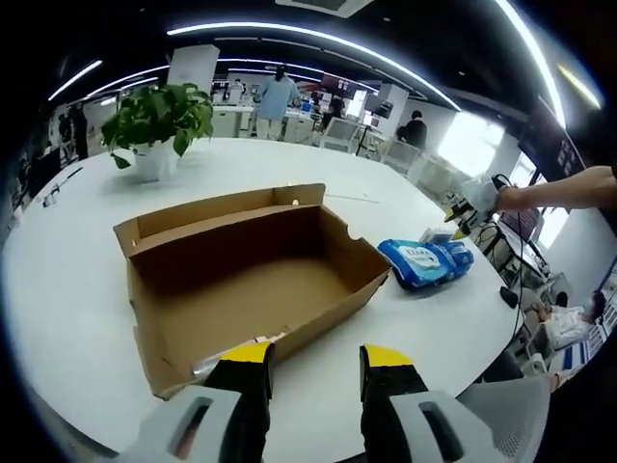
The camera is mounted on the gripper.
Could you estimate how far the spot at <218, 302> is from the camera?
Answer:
Depth: 9.5in.
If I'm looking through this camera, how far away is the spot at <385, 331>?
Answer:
Approximately 10.9in.
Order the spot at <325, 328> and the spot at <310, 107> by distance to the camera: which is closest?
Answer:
The spot at <325, 328> is nearer the lens.
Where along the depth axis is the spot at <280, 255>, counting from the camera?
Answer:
Looks like 13.2in.
